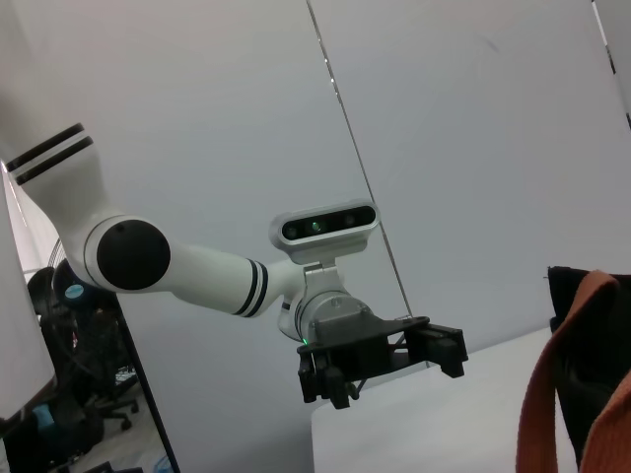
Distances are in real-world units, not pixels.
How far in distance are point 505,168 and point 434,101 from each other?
5.67 inches

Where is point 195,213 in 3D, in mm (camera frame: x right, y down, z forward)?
(-183, -36, 867)

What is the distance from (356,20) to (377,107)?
129 mm

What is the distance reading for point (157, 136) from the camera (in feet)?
2.825

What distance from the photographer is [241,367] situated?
877 millimetres

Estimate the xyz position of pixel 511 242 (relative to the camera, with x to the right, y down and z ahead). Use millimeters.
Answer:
(281, 8, 892)

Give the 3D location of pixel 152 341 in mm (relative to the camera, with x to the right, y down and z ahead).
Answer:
(-246, 151, 870)

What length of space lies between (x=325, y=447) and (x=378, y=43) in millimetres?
563

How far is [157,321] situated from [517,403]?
50.1cm

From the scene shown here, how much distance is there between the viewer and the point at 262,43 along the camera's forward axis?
0.866m

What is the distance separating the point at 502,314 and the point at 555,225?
0.155m

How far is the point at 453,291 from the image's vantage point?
89.0cm

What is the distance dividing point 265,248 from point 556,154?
45.3 centimetres

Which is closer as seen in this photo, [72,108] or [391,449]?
[391,449]

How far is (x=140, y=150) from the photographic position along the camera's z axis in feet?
2.823

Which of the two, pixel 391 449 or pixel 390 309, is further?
pixel 390 309

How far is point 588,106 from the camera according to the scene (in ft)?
2.933

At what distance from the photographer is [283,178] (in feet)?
2.860

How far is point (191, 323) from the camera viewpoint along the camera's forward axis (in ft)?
2.860

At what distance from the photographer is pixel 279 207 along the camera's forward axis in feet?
2.863

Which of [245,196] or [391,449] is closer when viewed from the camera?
[391,449]
